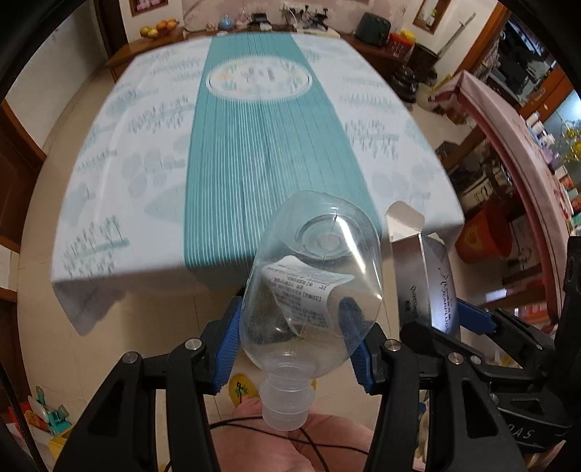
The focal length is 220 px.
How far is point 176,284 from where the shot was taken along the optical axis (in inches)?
10.01

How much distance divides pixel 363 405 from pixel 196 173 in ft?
3.327

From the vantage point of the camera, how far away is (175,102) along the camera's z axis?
0.291 metres

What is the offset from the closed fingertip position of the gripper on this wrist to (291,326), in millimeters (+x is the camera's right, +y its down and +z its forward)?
(1, -6, -54)

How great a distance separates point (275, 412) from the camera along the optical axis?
0.346 ft

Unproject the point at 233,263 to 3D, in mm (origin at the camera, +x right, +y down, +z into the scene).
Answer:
(-60, 19, 234)

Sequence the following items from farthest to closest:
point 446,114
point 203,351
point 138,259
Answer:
point 446,114 → point 138,259 → point 203,351

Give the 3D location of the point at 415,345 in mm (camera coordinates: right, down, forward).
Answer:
(69, 55, 100)

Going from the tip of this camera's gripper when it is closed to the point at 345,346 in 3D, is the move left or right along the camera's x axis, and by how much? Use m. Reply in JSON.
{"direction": "right", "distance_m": 0.022}

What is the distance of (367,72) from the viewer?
1.293 feet

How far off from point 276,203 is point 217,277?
4.38 inches

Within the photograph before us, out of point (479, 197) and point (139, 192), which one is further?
point (479, 197)

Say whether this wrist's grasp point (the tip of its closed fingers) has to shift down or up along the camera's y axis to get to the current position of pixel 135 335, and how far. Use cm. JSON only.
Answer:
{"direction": "down", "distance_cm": 33.4}

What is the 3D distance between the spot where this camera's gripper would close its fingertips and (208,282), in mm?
169

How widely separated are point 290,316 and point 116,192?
295 mm

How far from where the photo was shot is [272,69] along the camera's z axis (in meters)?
0.347

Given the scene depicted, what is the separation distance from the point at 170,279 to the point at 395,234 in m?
0.240

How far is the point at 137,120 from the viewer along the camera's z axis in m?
0.271

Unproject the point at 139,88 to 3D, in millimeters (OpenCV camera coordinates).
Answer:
(-317, -333, 303)

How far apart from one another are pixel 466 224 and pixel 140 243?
1.430 meters

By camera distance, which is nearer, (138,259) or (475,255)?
(138,259)

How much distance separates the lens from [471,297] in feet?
3.194

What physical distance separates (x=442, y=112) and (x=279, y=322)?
2.513 meters

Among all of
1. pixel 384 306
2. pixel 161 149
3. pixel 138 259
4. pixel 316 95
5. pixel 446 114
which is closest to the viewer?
pixel 138 259

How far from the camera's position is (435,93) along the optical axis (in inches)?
29.35

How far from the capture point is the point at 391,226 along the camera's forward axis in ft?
0.452

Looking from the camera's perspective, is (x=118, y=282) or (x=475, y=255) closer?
(x=118, y=282)
